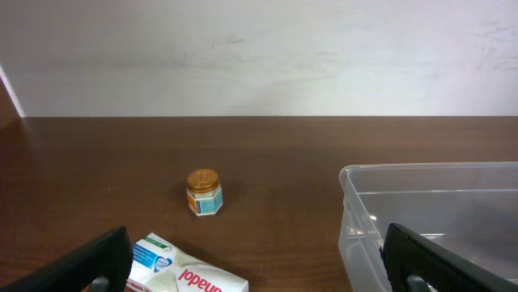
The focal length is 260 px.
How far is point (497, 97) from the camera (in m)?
0.61
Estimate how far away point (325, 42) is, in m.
0.55
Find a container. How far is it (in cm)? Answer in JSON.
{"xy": [452, 199], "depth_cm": 28.8}
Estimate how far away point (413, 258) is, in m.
0.08
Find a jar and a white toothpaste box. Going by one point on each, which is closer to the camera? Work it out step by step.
Jar: pixel (204, 186), depth ~ 32.4 cm
White toothpaste box: pixel (167, 271), depth ~ 23.8 cm
Depths: 23.8 < 32.4
Answer: white toothpaste box
